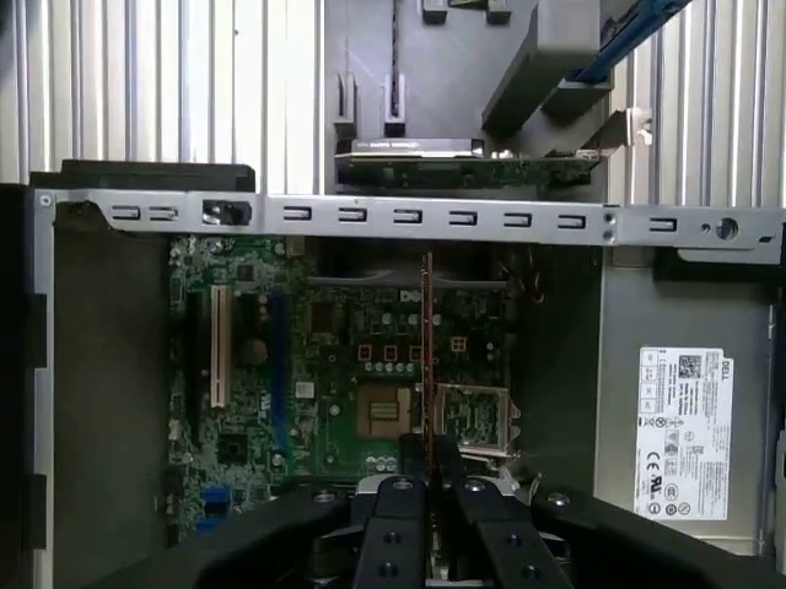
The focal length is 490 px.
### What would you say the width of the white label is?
4.2 centimeters

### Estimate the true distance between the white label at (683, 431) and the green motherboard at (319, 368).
23.0 centimeters

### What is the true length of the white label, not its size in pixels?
7.8 centimeters

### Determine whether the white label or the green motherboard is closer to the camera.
the white label

